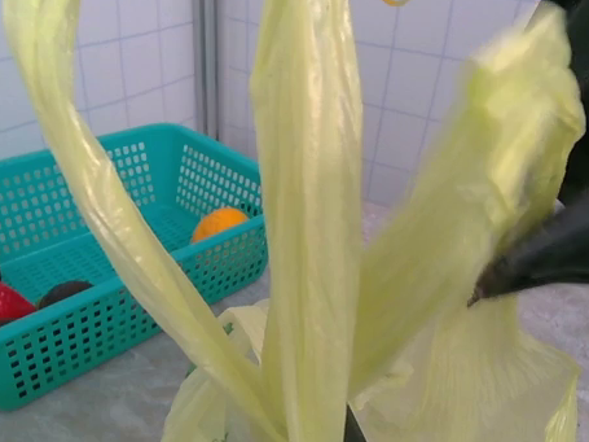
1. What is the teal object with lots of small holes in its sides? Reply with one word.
Basket
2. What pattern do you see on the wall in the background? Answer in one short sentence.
The wall has a grid of pale square tiles.
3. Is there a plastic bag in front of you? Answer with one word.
Yes
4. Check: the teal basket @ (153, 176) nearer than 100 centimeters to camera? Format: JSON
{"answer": true}
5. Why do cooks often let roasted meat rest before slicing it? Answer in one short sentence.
Resting helps the meat hold on to more of its juices when it is cut.
